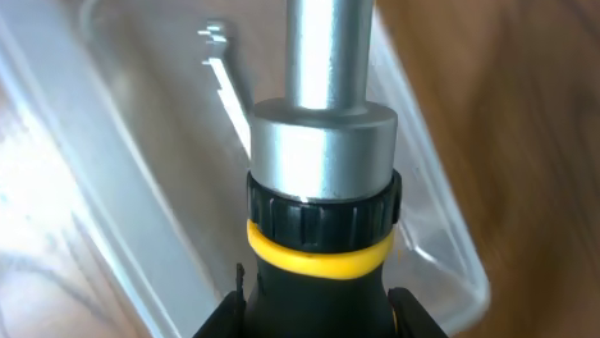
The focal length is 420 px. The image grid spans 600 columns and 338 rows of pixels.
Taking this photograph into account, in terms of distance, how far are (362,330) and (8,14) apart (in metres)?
0.34

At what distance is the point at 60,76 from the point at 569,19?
0.41 metres

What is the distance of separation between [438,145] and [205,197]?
0.19 metres

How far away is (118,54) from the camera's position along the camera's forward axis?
30.5 centimetres

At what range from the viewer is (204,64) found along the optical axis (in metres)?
0.31

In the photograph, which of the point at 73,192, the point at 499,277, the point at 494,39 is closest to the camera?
the point at 73,192

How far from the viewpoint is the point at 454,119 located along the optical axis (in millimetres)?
339

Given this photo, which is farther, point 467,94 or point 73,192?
point 467,94

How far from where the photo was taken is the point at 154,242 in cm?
32.2

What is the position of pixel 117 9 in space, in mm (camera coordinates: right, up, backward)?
(-131, 115, -302)

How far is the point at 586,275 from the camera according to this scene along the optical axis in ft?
1.21

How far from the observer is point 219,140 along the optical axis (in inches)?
12.57

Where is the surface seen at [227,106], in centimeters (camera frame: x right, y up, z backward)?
(-5.5, 4.7, -31.7)

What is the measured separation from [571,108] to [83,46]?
394 millimetres

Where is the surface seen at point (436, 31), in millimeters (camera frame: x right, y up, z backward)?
(110, 111, -330)

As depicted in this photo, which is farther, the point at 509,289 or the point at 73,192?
the point at 509,289

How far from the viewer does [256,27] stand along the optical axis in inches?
12.34

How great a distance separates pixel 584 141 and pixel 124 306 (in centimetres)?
40.8

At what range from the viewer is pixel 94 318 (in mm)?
323

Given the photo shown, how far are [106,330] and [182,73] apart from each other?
20.7 cm

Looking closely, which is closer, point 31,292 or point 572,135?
point 31,292

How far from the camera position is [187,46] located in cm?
30.9

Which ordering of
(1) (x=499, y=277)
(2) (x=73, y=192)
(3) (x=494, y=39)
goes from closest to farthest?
1. (2) (x=73, y=192)
2. (3) (x=494, y=39)
3. (1) (x=499, y=277)
